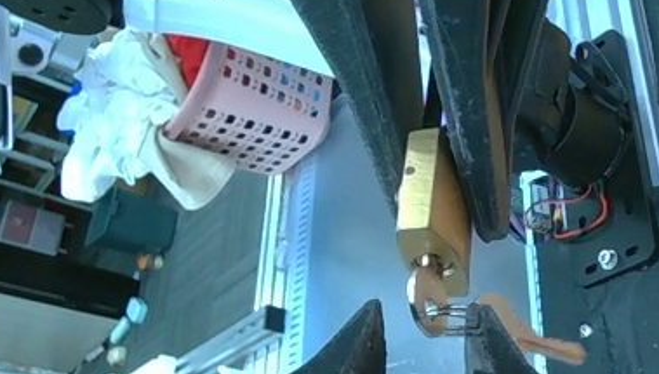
The camera is separated from the surface at (199, 32) by 0.445 m.
The actual distance between the surface at (131, 73) and the surface at (199, 32) is close to 0.448 m.
The distance between the lens and the surface at (213, 101) is 0.861 m.
The distance of the surface at (402, 239) from the surface at (213, 101) is about 0.732 m.
